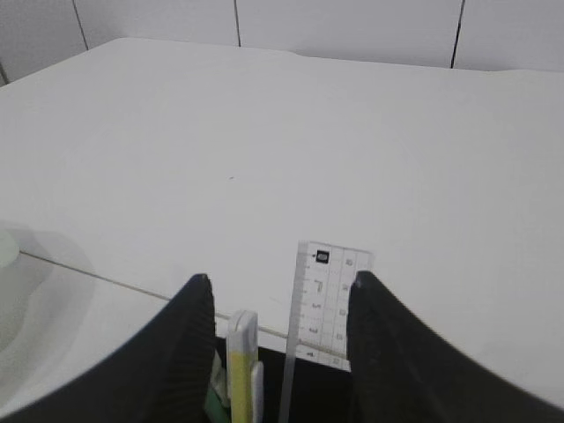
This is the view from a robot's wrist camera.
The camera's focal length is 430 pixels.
Query: After rotating the photo 90 degrees counterclockwise, is the ruler at (325, 304) higher or lower than the yellow knife at (240, 353)?
Result: higher
Query: Quick one: tapping the yellow knife at (240, 353) to move it nearer the ruler at (325, 304). left or right side, as seen in the image?
Result: left
